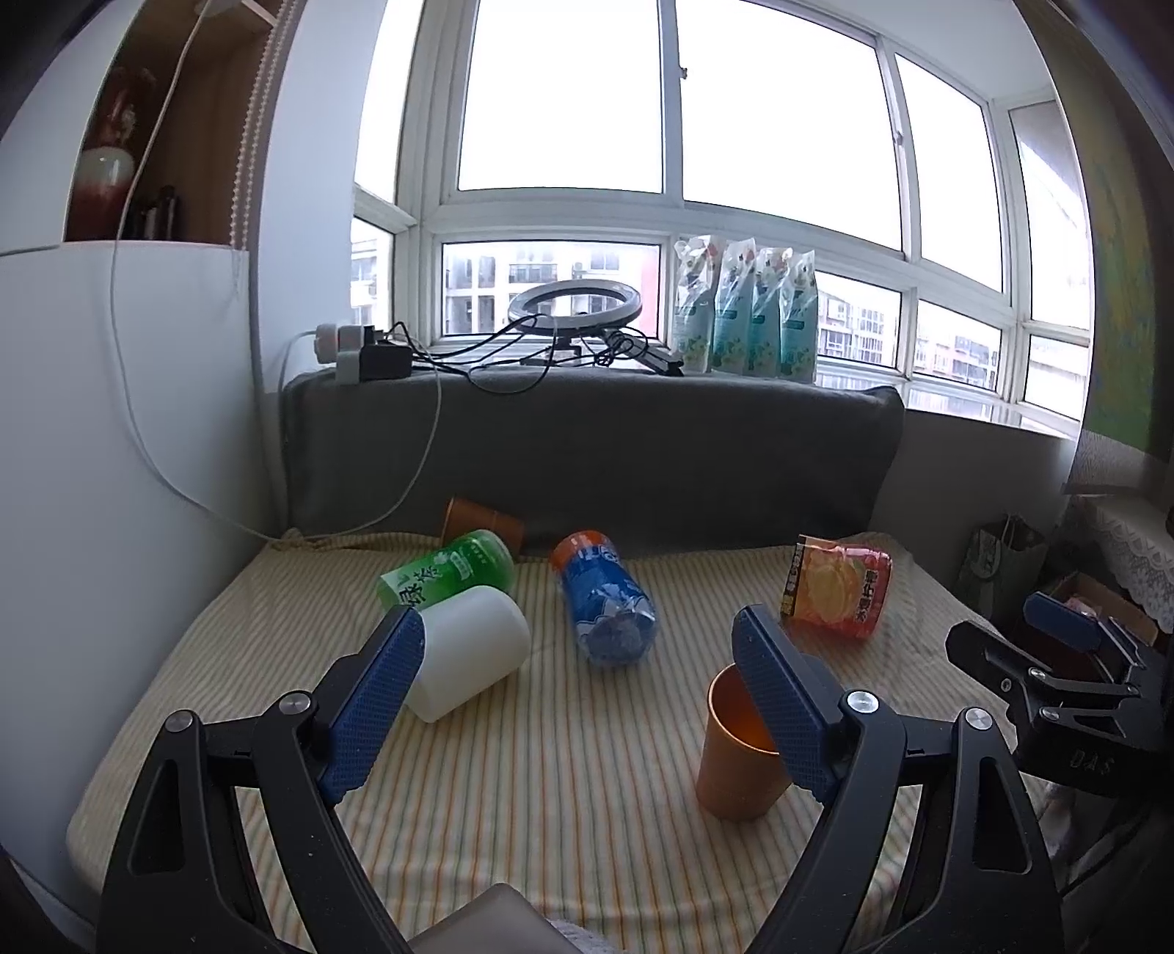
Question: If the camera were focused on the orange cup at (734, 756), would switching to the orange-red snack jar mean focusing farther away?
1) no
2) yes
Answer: 2

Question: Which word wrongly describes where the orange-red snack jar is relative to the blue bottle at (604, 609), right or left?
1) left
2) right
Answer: 1

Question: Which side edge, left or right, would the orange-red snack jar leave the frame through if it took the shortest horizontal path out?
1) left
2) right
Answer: 2

